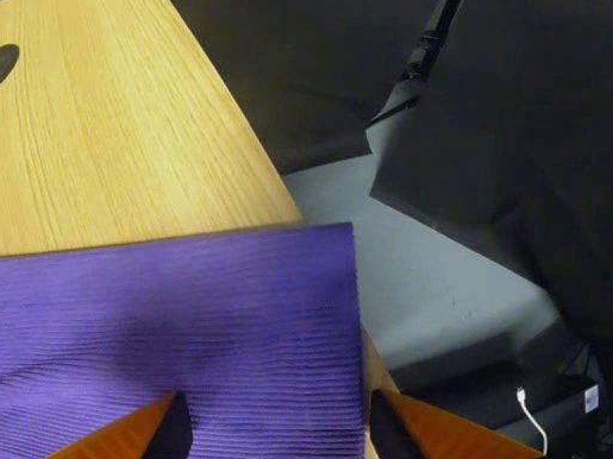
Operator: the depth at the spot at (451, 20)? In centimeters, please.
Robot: 46.1 centimeters.
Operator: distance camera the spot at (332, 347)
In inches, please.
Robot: 5.5 inches.
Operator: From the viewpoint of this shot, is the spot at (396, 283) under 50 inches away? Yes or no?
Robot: Yes.
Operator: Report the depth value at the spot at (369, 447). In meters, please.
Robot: 0.136 meters.
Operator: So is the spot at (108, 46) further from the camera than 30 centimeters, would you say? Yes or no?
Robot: No.
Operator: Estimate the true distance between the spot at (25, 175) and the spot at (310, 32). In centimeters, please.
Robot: 44.1 centimeters.
